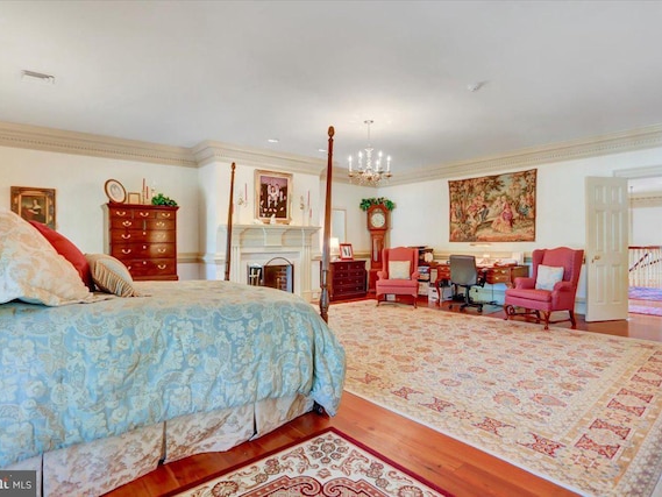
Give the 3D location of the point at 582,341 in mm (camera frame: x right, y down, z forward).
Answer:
(2769, 1024, 4135)

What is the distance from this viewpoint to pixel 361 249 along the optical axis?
8334mm

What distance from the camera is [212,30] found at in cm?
273

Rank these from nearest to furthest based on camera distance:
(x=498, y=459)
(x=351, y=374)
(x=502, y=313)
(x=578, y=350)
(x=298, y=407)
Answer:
(x=498, y=459) < (x=298, y=407) < (x=351, y=374) < (x=578, y=350) < (x=502, y=313)

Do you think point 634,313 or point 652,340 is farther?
point 634,313

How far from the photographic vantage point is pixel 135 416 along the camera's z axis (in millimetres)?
1634

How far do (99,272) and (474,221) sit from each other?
6.24m

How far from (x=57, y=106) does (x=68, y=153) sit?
1.16m

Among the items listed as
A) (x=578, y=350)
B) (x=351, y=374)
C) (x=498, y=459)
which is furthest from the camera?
(x=578, y=350)

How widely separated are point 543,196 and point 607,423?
458cm

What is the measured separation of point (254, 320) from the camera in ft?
6.63

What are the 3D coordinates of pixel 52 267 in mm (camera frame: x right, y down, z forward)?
(-1250, 83, 1668)

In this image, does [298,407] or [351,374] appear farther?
[351,374]

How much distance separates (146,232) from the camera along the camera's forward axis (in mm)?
5319

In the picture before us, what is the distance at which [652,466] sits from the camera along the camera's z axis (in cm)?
183

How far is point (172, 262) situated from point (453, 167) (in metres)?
5.25

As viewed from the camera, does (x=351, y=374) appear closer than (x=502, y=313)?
Yes

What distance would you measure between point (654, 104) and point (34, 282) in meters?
5.80

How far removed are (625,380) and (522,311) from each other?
10.0ft

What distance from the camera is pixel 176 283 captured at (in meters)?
2.91

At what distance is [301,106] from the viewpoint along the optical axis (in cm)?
423

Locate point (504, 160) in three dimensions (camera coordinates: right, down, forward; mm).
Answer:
(2977, -1520, 6433)

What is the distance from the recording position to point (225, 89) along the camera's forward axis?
3.74 m
